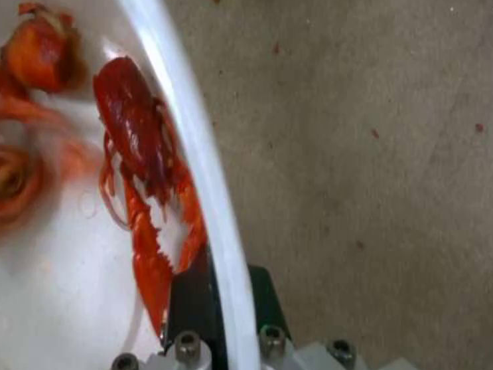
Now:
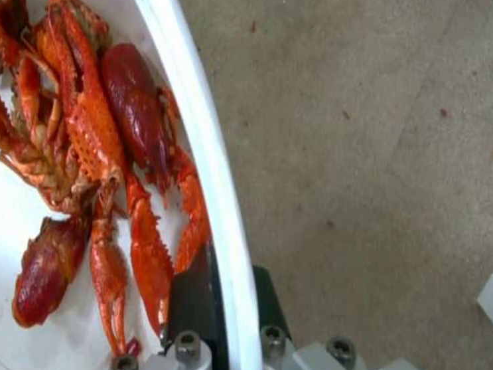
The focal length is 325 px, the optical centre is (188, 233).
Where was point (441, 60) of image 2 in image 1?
[475, 74]
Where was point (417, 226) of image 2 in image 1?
[452, 244]
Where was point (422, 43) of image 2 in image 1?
[454, 57]
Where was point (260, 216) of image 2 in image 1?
[287, 238]
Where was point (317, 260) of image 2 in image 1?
[347, 282]
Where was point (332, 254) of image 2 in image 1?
[362, 275]
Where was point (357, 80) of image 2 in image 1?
[386, 97]
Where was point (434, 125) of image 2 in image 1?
[469, 140]
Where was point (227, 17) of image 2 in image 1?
[250, 39]
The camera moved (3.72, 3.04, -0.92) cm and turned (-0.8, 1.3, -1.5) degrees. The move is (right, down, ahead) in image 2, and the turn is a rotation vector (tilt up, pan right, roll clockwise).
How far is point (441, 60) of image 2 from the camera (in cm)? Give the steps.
In image 1: (475, 74)
Lens distortion: small, but non-square pixels can throw off triangulation
Depth ≈ 57.9 cm
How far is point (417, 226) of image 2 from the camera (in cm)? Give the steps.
In image 1: (452, 244)
Lens distortion: small
With the camera's turn undone = (452, 244) rotated by (0.8, -1.3, 1.5) degrees = (440, 246)
Disparity in x = 440 - 417 = 23 px
Pixels from centre = 440 - 188 = 252 px
Depth = (focal length × move right - pixels from centre × move ahead) / disparity = (325 × 3.72 - 252 × (-0.92)) / 23 = (1209 - (-231.84)) / 23 = 1440.84 / 23 = 62.6 cm
